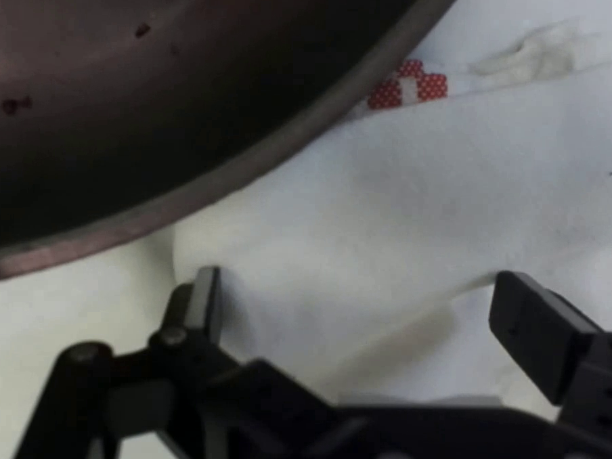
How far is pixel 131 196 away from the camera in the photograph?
113mm

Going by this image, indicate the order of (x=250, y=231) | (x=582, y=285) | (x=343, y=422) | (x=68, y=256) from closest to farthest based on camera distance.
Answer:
(x=343, y=422)
(x=68, y=256)
(x=250, y=231)
(x=582, y=285)

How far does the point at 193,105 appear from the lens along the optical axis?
5.31 inches

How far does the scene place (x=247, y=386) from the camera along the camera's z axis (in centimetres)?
9.1

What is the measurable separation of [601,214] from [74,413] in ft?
0.561

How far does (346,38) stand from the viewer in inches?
4.76

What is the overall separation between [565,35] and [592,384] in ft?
0.427

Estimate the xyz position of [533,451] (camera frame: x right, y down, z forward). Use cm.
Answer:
(3.9, 3.8, 9.0)

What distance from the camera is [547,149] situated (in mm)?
167

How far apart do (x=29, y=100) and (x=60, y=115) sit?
1.0 centimetres

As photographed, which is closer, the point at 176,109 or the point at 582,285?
the point at 176,109

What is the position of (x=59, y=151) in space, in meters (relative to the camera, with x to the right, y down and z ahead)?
(-0.068, -0.022, 0.132)

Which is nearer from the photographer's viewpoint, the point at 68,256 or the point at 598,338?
the point at 68,256

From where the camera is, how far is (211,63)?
14.0cm

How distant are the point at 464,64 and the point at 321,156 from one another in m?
0.064

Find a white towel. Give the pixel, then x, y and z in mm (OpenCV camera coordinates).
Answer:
[369, 210], at (20, -6, 159)

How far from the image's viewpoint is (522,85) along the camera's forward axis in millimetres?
165

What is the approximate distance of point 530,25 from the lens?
18.1cm
